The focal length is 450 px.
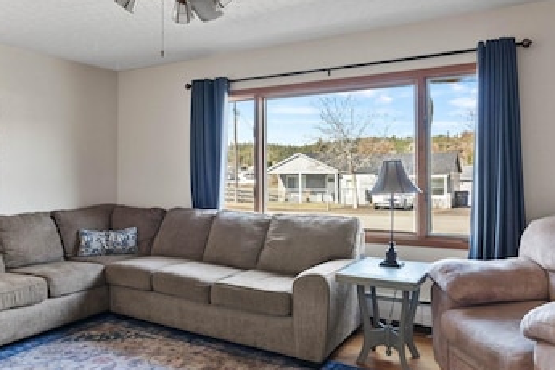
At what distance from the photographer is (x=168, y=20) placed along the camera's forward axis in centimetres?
359

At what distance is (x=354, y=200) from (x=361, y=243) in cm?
60

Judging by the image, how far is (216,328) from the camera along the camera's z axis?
134 inches

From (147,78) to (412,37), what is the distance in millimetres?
2958

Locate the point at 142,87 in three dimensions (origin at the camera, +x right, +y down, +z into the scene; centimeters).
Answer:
(-160, -115, 523)

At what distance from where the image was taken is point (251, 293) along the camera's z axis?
3.22 m

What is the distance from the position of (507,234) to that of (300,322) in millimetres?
1648

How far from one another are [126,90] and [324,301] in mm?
3713

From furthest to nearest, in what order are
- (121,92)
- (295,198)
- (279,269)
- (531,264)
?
1. (121,92)
2. (295,198)
3. (279,269)
4. (531,264)

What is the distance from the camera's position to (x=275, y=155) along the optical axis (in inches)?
182

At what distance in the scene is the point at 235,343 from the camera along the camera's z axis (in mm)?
3368

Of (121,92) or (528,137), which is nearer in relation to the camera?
(528,137)

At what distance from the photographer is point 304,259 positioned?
3.68 meters

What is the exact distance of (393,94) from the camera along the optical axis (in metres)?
4.05

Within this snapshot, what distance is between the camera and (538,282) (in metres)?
2.97

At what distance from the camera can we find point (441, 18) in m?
3.74

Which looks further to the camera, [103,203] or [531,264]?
[103,203]

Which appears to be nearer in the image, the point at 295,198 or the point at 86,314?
the point at 86,314

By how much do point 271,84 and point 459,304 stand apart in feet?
8.68

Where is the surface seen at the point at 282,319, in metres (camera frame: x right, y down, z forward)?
(0.02, 0.92, 3.14)

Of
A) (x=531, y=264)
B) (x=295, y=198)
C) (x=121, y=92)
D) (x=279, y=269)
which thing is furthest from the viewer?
(x=121, y=92)

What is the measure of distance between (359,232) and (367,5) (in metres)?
1.74

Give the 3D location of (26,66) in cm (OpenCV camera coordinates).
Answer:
(-252, -119, 436)
